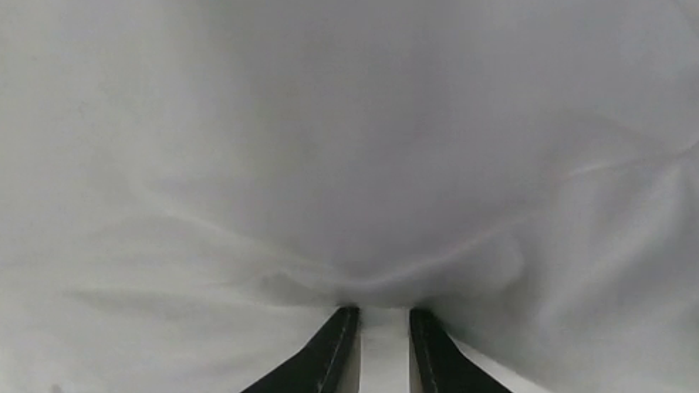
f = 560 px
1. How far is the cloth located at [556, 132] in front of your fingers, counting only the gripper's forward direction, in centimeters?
around 0.8 centimeters
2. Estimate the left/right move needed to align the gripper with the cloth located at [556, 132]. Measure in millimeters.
right 35 millimeters
